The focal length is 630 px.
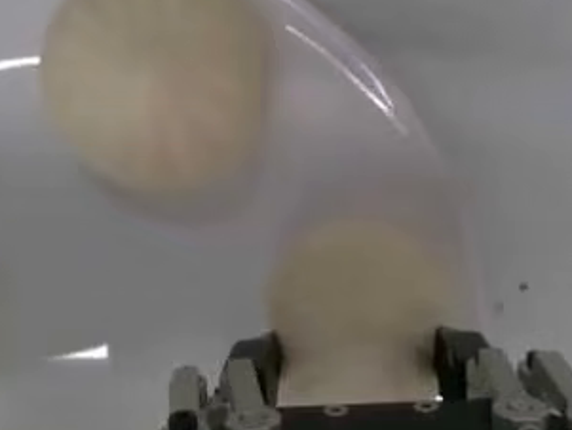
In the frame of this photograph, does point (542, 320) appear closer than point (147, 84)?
No

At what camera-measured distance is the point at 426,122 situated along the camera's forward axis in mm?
279

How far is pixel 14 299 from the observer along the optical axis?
26.7 centimetres

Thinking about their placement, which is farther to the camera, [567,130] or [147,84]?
[567,130]

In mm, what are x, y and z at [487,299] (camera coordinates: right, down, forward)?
(94, 39, 285)

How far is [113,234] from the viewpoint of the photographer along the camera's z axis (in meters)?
0.269

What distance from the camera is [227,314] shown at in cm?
27.1

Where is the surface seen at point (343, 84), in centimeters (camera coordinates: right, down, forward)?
(2.5, -5.7, 27.2)

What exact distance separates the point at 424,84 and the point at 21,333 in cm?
20.4

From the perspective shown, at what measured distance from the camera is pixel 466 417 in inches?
6.11

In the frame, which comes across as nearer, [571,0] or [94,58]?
[94,58]

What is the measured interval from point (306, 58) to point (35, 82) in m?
0.113

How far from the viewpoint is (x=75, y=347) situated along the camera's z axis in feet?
0.882

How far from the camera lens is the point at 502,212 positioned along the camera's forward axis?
0.286 metres

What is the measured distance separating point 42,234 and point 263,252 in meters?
0.092

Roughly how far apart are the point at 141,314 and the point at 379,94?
0.139m

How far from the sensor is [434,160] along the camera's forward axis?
0.888 feet

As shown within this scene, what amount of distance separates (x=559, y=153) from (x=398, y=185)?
0.286 ft

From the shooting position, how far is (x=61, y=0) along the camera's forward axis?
23.9cm

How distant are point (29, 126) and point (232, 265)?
0.102 metres

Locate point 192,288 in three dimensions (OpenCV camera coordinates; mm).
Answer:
(-39, 31, 270)
